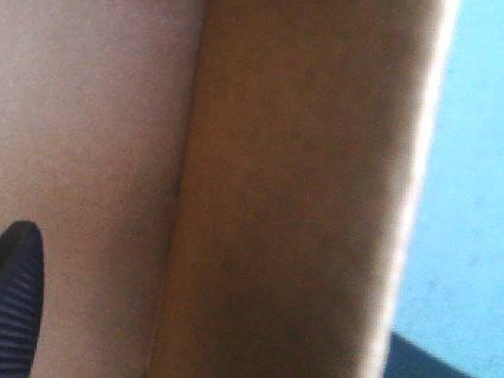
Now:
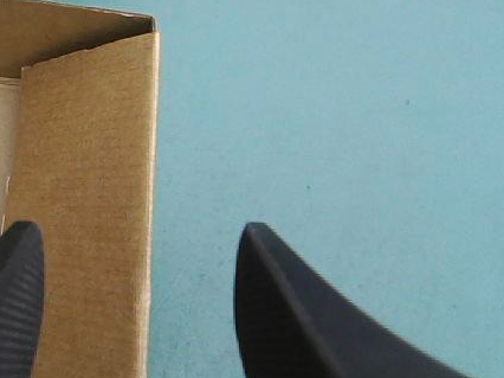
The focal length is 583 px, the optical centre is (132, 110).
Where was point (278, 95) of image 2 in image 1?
out of view
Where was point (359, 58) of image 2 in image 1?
out of view
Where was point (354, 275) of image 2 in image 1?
out of view
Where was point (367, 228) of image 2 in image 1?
out of view
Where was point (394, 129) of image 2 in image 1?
out of view
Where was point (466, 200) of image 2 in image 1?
out of view
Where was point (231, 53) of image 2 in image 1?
out of view
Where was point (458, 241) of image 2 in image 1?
out of view
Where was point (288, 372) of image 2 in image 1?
on the gripper
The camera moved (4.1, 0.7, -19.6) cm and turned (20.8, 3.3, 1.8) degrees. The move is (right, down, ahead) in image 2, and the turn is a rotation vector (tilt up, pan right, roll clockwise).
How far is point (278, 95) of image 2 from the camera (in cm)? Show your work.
Match in image 1: out of view, so can't triangulate
Depth ≈ 36.8 cm
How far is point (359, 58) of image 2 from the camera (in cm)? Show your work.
Match in image 1: out of view, so can't triangulate
Depth ≈ 37.9 cm
